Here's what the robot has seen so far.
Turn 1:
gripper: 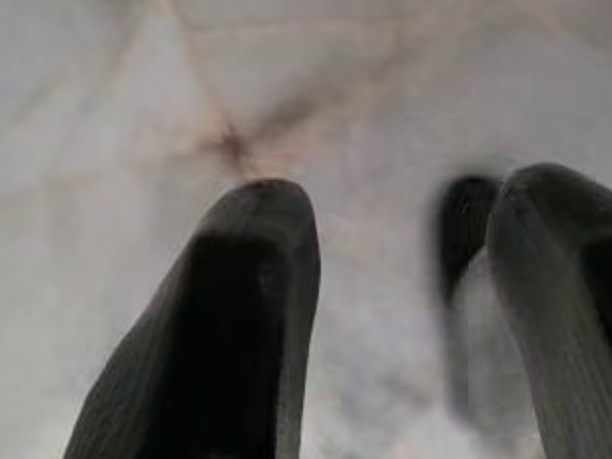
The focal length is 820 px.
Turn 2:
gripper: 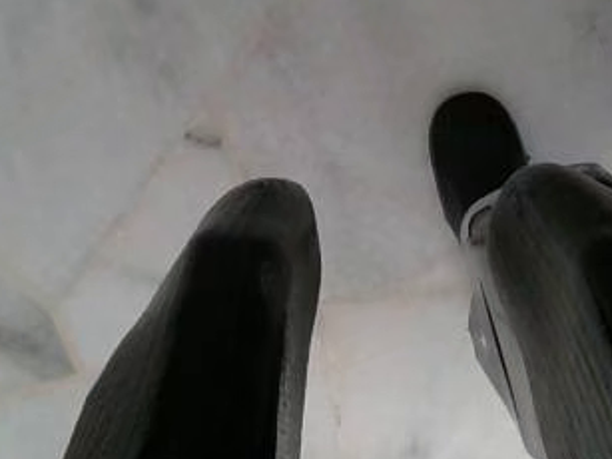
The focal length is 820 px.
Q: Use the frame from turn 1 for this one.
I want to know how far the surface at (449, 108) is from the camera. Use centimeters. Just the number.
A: 63.8
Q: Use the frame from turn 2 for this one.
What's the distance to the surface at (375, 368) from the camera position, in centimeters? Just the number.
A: 66.9
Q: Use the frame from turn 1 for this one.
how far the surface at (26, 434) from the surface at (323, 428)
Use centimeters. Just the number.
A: 26.0
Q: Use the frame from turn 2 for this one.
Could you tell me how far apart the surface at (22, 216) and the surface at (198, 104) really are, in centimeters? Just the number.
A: 18.2
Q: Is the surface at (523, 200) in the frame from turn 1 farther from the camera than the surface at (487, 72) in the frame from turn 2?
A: Nope.
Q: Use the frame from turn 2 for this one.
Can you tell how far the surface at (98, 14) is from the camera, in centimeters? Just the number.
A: 66.2
